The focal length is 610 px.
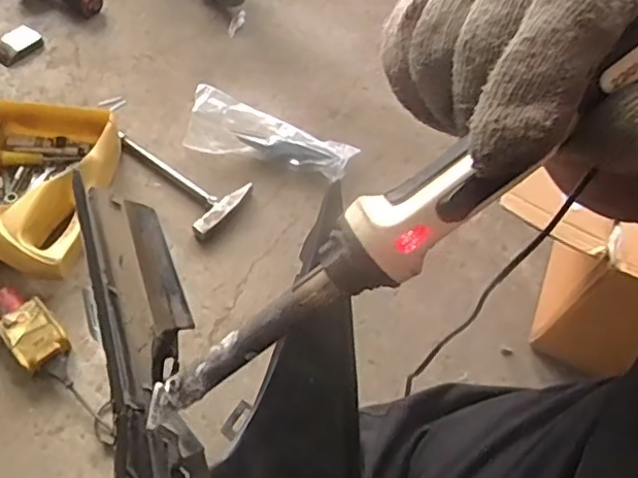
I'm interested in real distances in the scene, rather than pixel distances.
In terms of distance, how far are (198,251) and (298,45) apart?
21.79 inches

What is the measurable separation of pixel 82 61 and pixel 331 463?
3.292 feet

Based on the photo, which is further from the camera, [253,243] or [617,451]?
[253,243]

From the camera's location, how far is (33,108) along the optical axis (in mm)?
935

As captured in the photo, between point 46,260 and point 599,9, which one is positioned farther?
point 46,260

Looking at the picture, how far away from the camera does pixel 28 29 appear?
111.6cm

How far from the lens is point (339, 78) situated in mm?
1198

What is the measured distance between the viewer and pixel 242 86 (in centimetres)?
113.1

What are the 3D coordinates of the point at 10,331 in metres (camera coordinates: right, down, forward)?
(-0.405, 0.120, 0.774)

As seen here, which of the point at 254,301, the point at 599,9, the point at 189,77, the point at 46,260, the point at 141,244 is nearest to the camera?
the point at 599,9

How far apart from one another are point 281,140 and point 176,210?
0.701 feet

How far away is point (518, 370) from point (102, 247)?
78.4 centimetres

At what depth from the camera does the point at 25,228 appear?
2.686ft

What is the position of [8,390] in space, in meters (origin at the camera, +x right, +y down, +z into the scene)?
(-0.403, 0.196, 0.771)

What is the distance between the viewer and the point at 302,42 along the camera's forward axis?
4.139ft

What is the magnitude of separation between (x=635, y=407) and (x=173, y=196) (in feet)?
2.67

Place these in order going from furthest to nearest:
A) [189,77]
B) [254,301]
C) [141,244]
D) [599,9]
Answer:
[189,77] > [254,301] > [141,244] > [599,9]

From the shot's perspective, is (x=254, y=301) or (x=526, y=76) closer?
(x=526, y=76)

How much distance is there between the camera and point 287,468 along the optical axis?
357 millimetres

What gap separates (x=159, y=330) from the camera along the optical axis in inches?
10.13

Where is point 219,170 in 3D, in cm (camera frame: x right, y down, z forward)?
(-17.3, -11.9, 102.3)

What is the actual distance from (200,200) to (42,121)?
11.70 inches

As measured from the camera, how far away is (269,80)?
1.16 m
